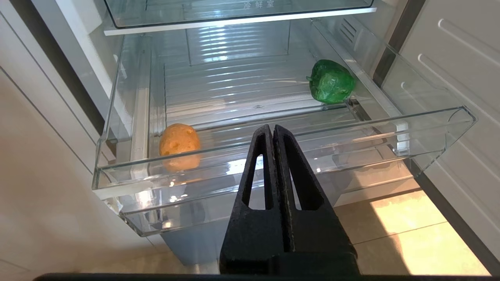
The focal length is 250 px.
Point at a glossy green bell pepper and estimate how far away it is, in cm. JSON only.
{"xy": [331, 82], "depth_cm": 45.9}
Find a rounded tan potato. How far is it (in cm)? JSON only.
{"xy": [179, 141], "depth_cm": 36.2}
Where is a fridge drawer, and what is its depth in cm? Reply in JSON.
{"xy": [218, 162], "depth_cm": 26.5}
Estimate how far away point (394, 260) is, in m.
1.089
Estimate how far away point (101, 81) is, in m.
0.403
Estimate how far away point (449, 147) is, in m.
0.369
